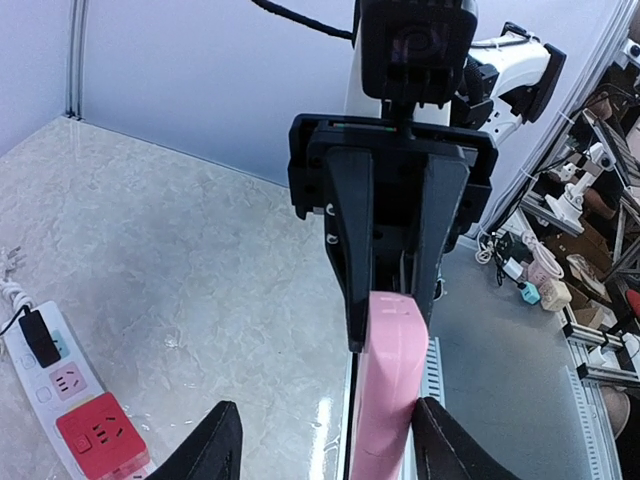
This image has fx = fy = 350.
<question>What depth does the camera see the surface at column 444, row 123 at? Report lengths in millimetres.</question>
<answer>Maybe 159 mm.</answer>
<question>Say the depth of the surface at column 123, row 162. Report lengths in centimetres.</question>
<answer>It's 57.6 cm away.</answer>
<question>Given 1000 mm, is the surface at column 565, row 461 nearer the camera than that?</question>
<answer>yes</answer>
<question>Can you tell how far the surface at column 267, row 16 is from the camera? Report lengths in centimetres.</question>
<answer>Estimated at 54.1 cm.</answer>
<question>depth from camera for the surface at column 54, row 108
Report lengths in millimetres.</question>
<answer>601 mm, roughly.</answer>
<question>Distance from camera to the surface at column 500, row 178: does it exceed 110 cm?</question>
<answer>no</answer>
